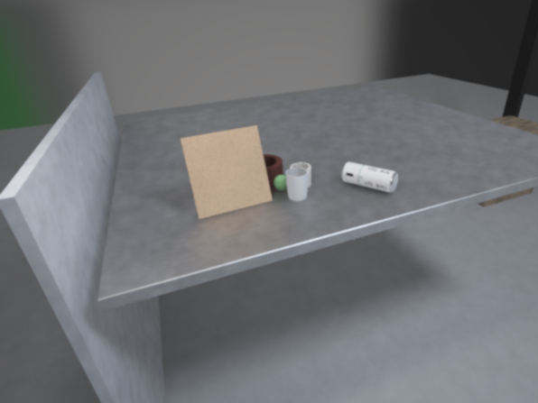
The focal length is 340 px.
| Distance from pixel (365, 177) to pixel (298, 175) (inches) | 6.6 |
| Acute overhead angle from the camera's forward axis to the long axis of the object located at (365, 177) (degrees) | 51 |
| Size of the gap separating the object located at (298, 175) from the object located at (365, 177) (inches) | 4.1 |
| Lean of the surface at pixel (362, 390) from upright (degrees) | 90 |
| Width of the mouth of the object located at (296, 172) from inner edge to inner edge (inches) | 2.0 |
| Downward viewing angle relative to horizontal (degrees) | 30 |
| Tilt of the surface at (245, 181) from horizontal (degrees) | 67 |
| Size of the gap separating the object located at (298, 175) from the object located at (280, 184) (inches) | 0.4 |
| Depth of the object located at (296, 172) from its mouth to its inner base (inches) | 2.3 |
